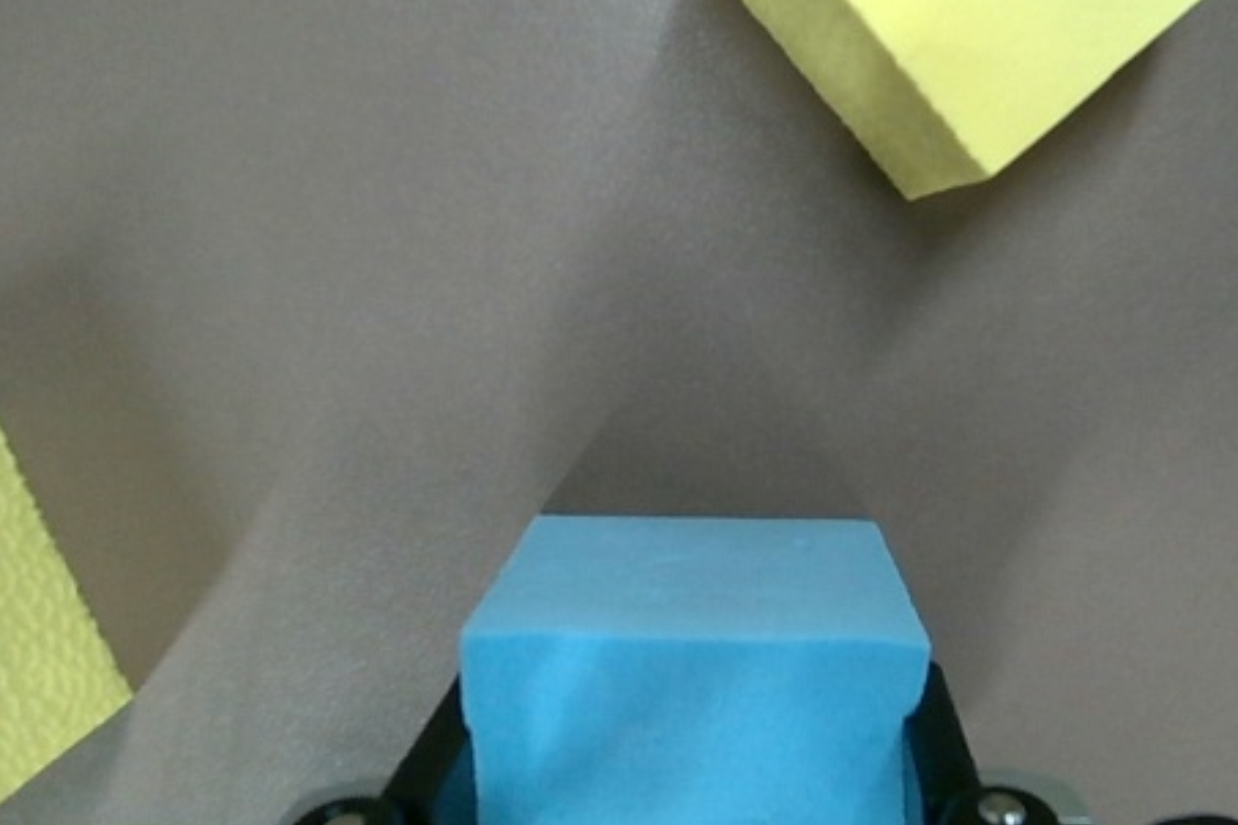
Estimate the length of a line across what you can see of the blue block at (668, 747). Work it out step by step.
True size: about 5.3 cm
Opposite edges: (476, 747), (900, 747)
Size in pixels = 900 - 476 = 424 px
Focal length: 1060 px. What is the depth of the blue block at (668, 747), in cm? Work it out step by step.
Distance = focal length * true size / size in pixels = 1060 * 5.3 / 424 = 13.2 cm
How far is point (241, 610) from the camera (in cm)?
18.8
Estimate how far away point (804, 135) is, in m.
0.184
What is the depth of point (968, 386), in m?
0.188
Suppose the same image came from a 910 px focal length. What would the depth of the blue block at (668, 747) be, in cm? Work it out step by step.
Distance = focal length * true size / size in pixels = 910 * 5.3 / 424 = 11.4 cm
